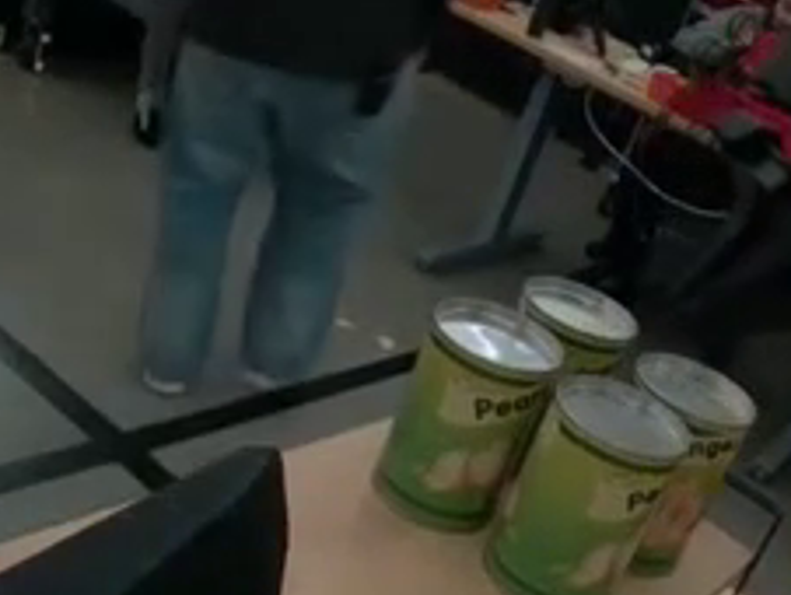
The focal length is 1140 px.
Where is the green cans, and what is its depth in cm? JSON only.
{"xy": [565, 442], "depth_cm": 50.8}
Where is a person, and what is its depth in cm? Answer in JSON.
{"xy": [295, 1], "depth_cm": 188.9}
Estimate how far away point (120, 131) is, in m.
3.638
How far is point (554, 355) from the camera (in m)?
0.564
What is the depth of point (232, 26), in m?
1.915
